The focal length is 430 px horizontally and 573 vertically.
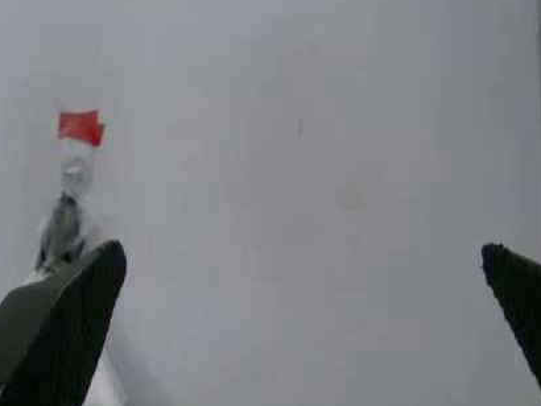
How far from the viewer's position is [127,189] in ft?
1.667

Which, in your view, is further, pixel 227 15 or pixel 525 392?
pixel 227 15

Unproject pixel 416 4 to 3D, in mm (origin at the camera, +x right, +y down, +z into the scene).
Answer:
(170, -173, 518)

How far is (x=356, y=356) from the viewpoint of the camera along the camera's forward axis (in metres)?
0.433

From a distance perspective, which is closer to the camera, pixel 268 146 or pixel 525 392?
pixel 525 392

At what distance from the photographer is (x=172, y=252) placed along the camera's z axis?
1.584 ft

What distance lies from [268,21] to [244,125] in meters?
0.102

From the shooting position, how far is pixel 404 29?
0.515 meters

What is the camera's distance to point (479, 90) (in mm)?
496

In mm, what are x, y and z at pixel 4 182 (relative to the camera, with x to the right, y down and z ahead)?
(-334, -19, 528)

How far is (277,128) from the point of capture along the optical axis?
1.679 ft

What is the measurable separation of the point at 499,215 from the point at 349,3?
0.250 meters

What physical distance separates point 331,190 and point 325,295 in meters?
0.092

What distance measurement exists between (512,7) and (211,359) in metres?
0.448

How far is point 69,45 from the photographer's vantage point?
56.2 cm

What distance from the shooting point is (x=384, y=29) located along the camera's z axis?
0.518 meters

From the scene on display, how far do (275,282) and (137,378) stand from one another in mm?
166

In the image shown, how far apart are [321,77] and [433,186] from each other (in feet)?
0.522

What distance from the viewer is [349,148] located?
0.498 metres

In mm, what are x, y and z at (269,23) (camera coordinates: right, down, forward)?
(-1, -163, 536)
